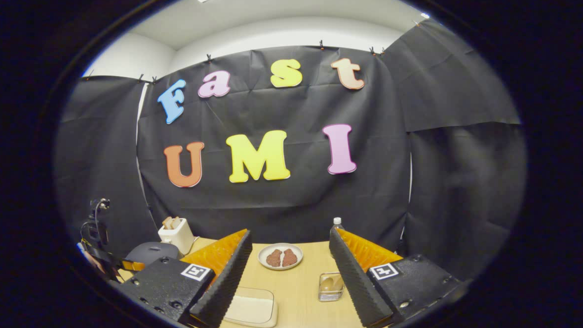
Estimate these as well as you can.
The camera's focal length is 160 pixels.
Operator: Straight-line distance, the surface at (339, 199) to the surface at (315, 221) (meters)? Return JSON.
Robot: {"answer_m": 0.209}
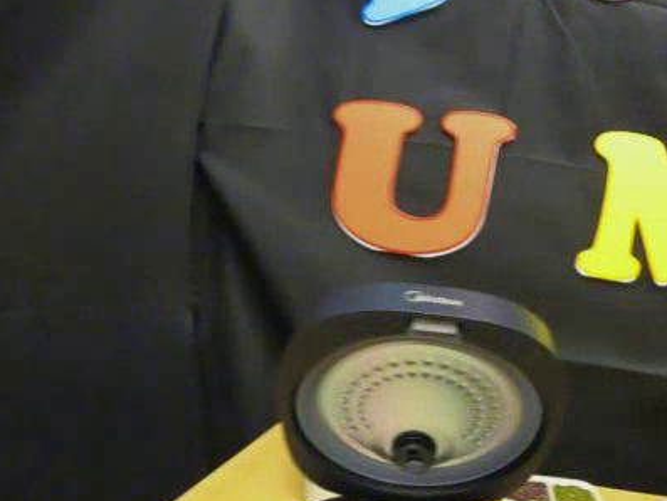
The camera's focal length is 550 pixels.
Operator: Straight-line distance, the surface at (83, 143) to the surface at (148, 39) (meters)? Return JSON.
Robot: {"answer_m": 0.250}
